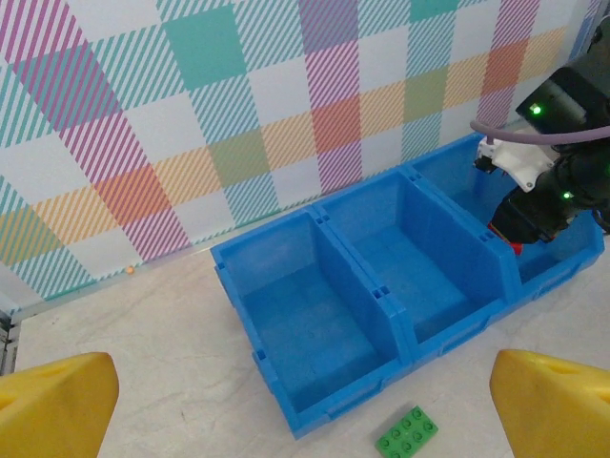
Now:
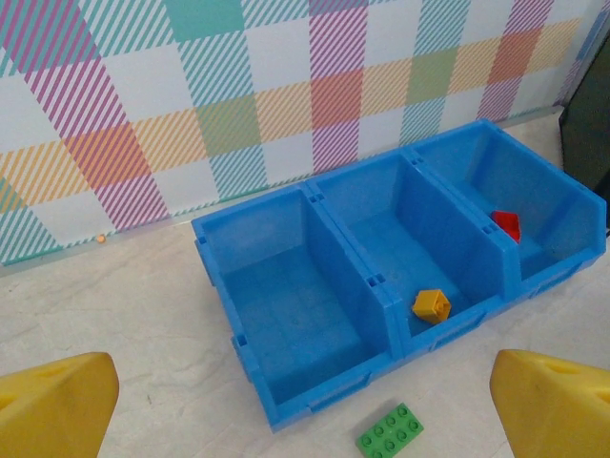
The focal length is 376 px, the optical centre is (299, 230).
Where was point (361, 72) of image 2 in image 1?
[358, 98]
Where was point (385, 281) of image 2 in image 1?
[390, 292]
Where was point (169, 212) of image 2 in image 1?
[190, 241]
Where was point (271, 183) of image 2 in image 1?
[282, 207]
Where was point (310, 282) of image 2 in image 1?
[324, 298]
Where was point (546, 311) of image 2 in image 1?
[552, 310]
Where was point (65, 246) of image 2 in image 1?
[98, 279]
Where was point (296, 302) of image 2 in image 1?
[312, 318]
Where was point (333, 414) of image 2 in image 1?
[352, 420]
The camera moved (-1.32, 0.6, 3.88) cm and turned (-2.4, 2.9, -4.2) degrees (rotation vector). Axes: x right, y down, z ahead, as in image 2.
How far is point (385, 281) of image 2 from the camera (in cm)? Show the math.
In image 1: (390, 292)
Lens distortion: small
Corrected for the turn = (390, 292) rotated by (2.4, -2.9, 4.2) degrees = (365, 281)
Disparity in x = 365 − 385 = -20 px
Pixels from centre = 365 − 299 = 66 px
Depth = (focal length × move right − pixels from centre × move ahead) / disparity = (376 × (-1.32) − 66 × 3.88) / (-20) = (-496.32 − 256.08) / (-20) = -752.4 / (-20) = 37.6 cm
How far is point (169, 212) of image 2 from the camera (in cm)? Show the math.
In image 1: (190, 241)
Lens distortion: small
Corrected for the turn = (190, 241) rotated by (2.4, -2.9, 4.2) degrees = (169, 216)
Disparity in y = 216 − 212 = 4 px, too small to triangulate
Depth by eye ≈ 62.0 cm
